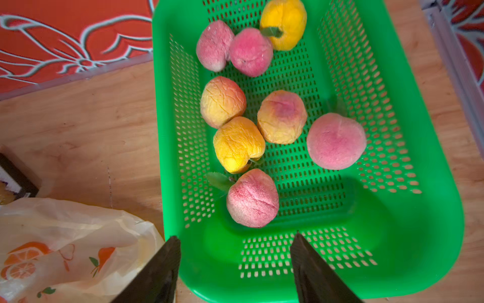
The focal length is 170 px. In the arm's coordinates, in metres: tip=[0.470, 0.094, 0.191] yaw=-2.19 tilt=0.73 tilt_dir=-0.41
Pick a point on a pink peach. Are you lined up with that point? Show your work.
Pink peach: at (253, 197)
Where the gripper would land if lowered straight down: (254, 218)
Offset right in the image ≈ -0.001 m
Offset up in the image ≈ 0.022 m
Image right, in the arm's axes = (cos(yaw), sin(yaw)) = (cos(-2.19), sin(-2.19)) = (-0.580, -0.814)
Image up, in the arm's axes = (-sin(yaw), cos(yaw)) = (0.814, -0.580)
Move = offset right · image right + offset up · image up = -0.001 · (-0.580, -0.814) + 0.022 · (0.814, -0.580) = (0.018, -0.012) m
Goal = tip + move = (0.470, 0.094) + (0.018, -0.012) = (0.488, 0.082) m
Length of the move = √(0.018² + (-0.012)²) = 0.022 m
Lined up (within 0.02 m)? 0.022 ≥ 0.02, so no
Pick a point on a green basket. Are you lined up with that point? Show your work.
Green basket: at (432, 209)
Where the gripper would land if lowered straight down: (254, 218)
Offset right in the image ≈ 0.157 m
Offset up in the image ≈ 0.014 m
Image right, in the arm's axes = (cos(yaw), sin(yaw)) = (cos(-2.19), sin(-2.19)) = (-0.580, -0.814)
Image up, in the arm's axes = (-sin(yaw), cos(yaw)) = (0.814, -0.580)
Move = offset right · image right + offset up · image up = 0.157 · (-0.580, -0.814) + 0.014 · (0.814, -0.580) = (-0.080, -0.136) m
Goal = tip + move = (0.470, 0.094) + (-0.080, -0.136) = (0.390, -0.042) m
Length of the move = √((-0.080)² + (-0.136)²) = 0.158 m
Lined up (within 0.02 m)? 0.158 ≥ 0.02, so no
